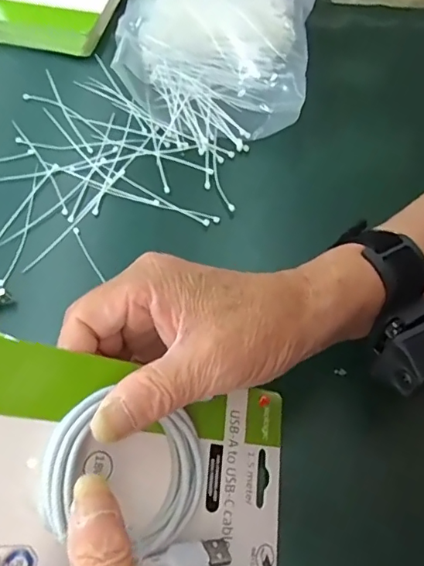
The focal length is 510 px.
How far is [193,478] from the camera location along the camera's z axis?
256mm

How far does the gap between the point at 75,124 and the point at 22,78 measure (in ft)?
0.285

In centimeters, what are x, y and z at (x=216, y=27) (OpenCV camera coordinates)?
(0.4, -22.7, 44.8)

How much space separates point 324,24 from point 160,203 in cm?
26.0

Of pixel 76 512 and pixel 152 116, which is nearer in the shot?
pixel 76 512

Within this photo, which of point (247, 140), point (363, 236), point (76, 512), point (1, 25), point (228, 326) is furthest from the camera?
point (1, 25)

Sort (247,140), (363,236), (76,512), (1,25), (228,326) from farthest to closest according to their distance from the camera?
(1,25) → (247,140) → (363,236) → (228,326) → (76,512)

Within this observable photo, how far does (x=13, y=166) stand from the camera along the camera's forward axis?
1.442 ft

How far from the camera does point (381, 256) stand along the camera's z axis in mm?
285

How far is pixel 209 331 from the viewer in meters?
0.239

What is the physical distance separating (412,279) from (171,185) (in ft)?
0.698

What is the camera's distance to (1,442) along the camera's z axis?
0.217m

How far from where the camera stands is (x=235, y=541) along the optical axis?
282 millimetres

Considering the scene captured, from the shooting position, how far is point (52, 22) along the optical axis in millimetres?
485

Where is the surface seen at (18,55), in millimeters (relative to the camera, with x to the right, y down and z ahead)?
(-188, -222, 493)

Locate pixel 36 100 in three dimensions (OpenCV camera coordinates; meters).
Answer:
(-0.162, -0.169, 0.468)

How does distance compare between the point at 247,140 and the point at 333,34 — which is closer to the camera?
the point at 247,140

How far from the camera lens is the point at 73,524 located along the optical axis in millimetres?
208

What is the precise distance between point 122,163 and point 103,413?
0.869 ft

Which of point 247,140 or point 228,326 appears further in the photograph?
point 247,140

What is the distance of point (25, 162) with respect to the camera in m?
0.439

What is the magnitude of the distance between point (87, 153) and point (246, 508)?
0.309 metres

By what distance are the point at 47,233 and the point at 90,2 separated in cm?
25.1
